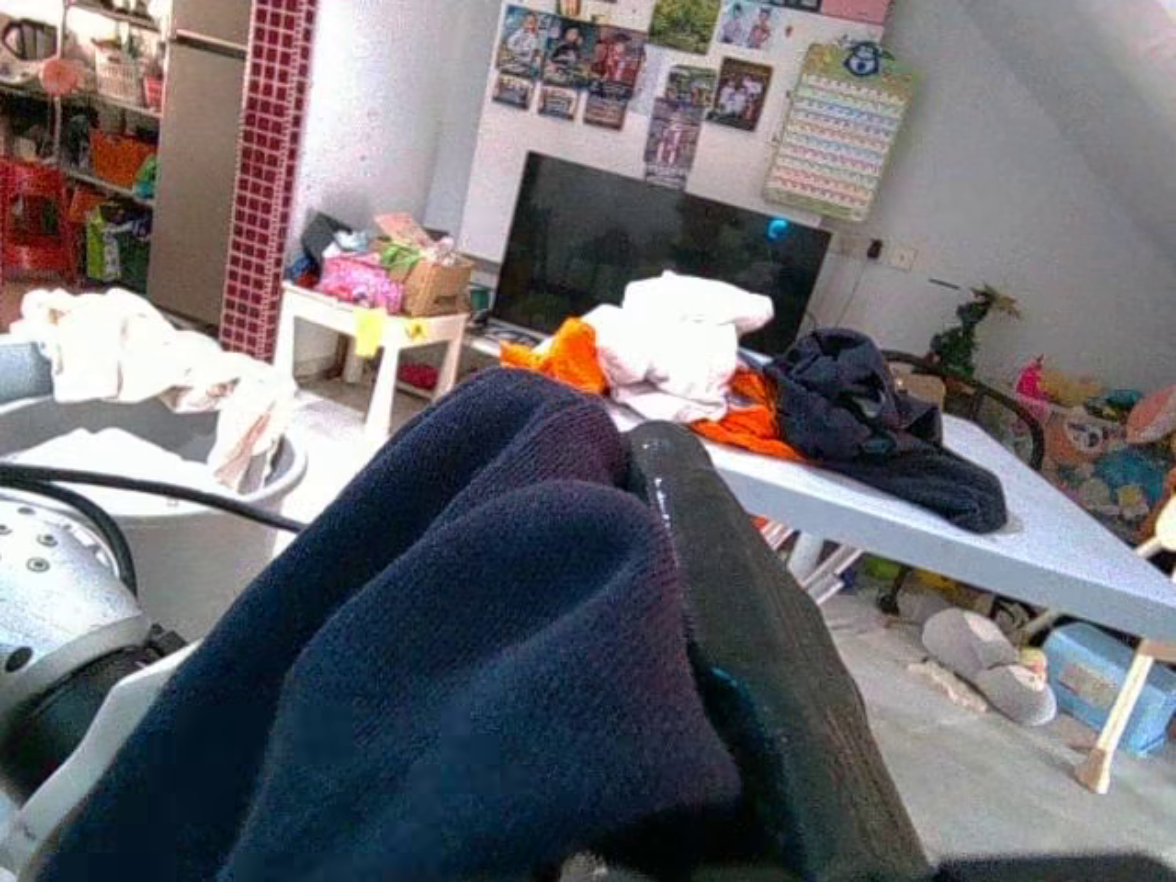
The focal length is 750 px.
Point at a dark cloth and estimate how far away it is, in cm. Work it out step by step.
Pixel: (842, 414)
Opposite edges: (790, 349), (958, 527)
Apparent size = √((958 - 790)² + (527 - 349)²) = 245 px
Real size ≈ 29.0 cm
Depth = focal length · real size / apparent size = 750 · 29.0 / 245 = 88.8 cm
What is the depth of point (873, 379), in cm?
88.5
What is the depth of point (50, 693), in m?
0.211
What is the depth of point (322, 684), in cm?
6.6
